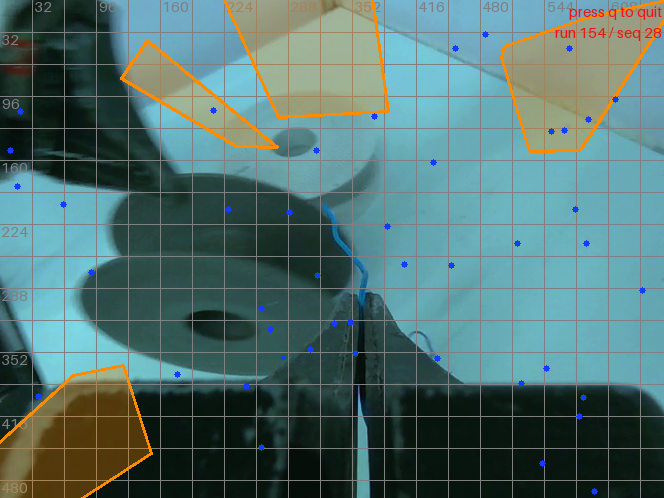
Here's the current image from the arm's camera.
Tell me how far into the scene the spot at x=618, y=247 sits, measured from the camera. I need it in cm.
Maybe 46.0 cm.
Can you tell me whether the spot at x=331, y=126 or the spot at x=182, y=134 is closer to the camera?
Pretty sure it's the spot at x=331, y=126.
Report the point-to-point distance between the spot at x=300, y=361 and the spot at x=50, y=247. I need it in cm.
About 61.0 cm apart.
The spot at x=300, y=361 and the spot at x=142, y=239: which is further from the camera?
The spot at x=142, y=239 is deeper.
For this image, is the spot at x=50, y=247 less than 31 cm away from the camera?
No.
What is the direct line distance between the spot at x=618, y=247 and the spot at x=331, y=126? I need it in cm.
About 35.5 cm.
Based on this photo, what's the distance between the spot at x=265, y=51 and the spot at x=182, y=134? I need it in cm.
About 23.8 cm, straight-line.
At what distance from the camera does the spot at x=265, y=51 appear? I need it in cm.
Depth: 80.5 cm.
